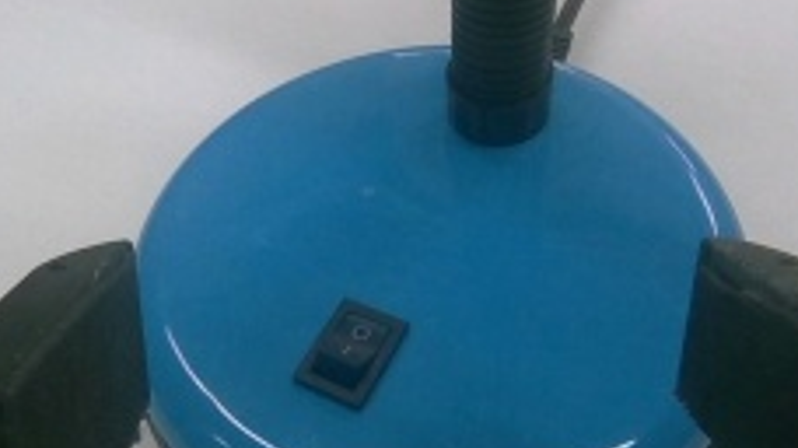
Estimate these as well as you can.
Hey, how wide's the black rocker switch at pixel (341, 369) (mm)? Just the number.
15
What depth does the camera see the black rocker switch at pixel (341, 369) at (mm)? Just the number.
148
